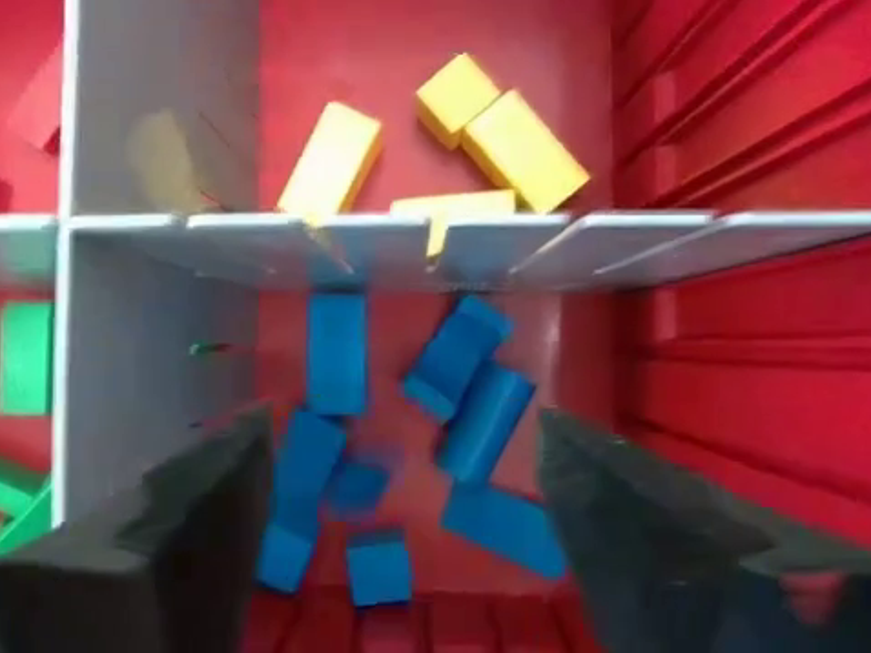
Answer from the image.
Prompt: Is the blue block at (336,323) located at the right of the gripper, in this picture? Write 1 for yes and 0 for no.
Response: 0

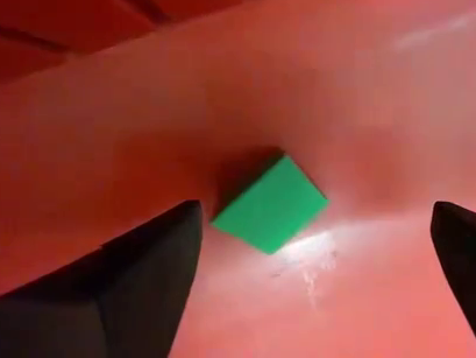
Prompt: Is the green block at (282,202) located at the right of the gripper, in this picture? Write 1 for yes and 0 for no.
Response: 0

